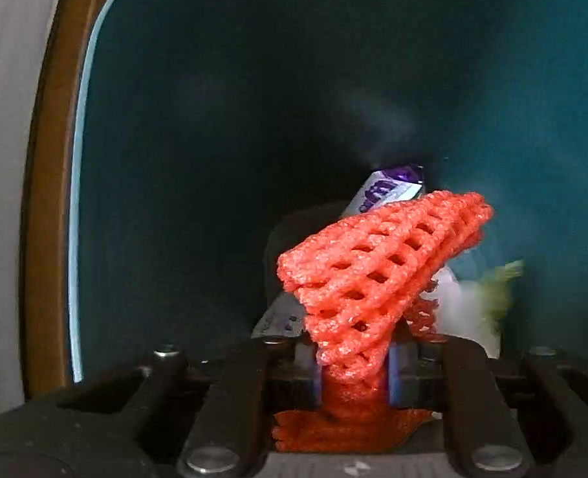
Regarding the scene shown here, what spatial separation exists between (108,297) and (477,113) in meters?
0.245

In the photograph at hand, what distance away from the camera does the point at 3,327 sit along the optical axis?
266mm

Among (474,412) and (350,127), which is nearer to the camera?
(474,412)

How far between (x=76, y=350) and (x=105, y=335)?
17 millimetres

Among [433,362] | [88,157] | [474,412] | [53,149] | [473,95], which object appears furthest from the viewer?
[53,149]

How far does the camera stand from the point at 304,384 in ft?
0.322

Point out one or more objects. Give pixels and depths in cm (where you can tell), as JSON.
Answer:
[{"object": "red foam fruit net", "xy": [383, 267]}, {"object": "purple wrapper", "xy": [386, 190]}, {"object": "teal plastic bin", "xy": [554, 60], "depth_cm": 20.6}]

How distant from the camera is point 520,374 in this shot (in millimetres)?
86

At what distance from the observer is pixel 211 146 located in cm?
23.3

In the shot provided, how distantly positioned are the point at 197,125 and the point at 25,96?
0.632 feet

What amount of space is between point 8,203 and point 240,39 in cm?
20.2

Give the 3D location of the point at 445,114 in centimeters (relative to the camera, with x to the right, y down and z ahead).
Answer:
(9.7, -7.9, 29.4)

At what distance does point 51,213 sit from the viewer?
1.052 feet

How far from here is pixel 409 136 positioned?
315mm

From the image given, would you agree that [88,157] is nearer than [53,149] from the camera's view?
Yes

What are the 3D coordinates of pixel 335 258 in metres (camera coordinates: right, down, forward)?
(0.009, 0.005, 0.111)

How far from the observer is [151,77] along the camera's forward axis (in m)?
0.168

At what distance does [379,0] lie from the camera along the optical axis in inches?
7.81
